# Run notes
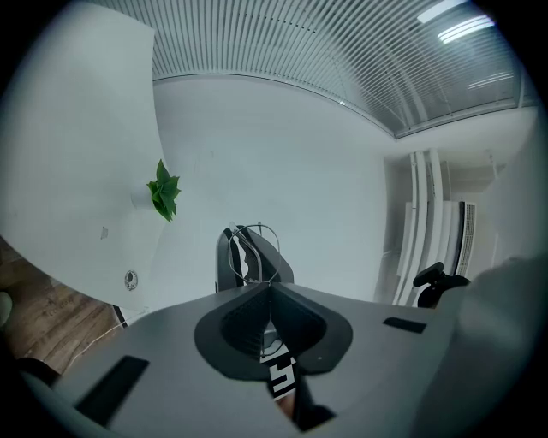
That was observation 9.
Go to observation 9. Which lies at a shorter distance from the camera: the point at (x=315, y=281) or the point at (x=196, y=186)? point at (x=196, y=186)
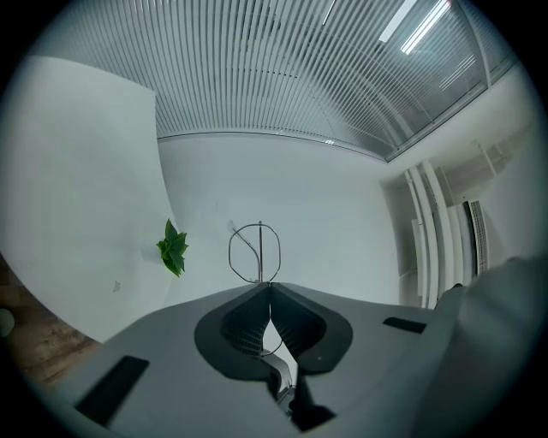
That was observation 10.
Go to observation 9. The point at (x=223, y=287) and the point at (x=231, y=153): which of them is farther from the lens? point at (x=231, y=153)
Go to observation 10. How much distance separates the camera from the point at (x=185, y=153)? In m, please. 0.594
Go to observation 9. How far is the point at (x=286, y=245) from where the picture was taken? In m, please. 0.759
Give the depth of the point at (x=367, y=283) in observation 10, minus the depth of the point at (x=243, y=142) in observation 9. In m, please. 0.214
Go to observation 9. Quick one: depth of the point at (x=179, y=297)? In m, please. 0.542
